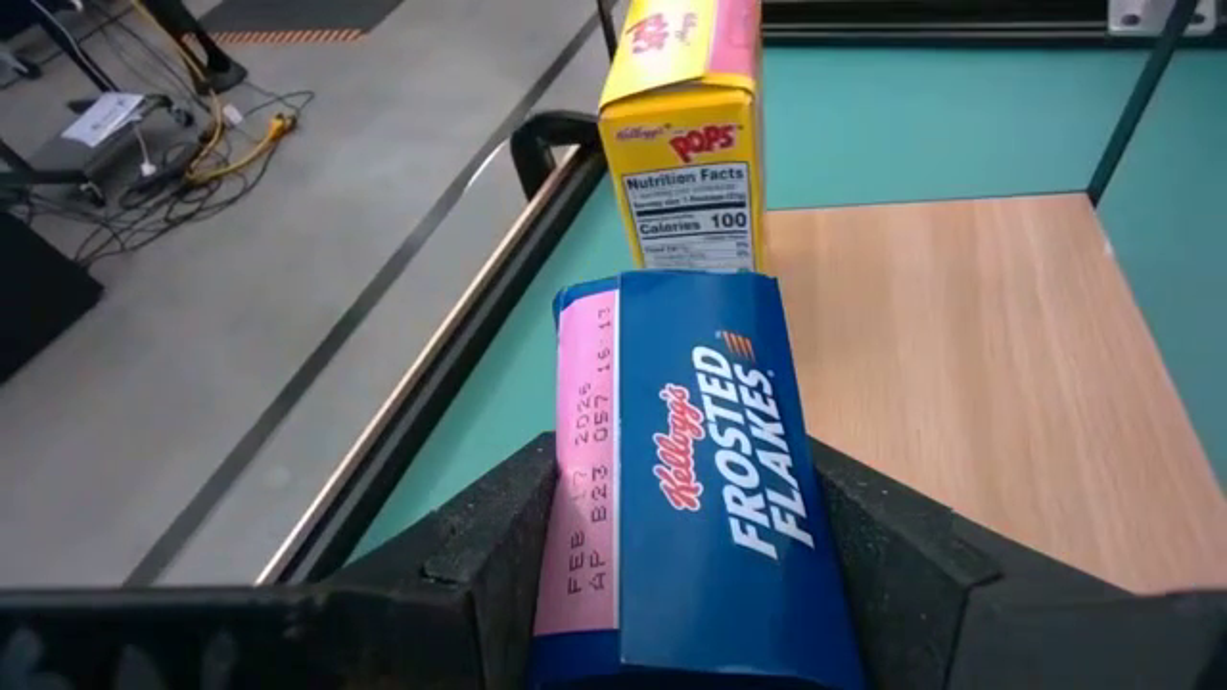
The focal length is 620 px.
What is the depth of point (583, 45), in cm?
245.4
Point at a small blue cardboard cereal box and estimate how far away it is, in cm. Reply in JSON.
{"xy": [693, 595], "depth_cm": 7.9}
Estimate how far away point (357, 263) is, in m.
1.885
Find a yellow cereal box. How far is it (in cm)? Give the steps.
Location: (679, 98)
Edge pixels: (601, 135), (760, 135)
Size in pixels = 760 - 601 = 159 px
Real size: about 4.3 cm
Depth = focal length * real size / size in pixels = 620 * 4.3 / 159 = 16.8 cm
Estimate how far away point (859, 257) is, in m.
0.274
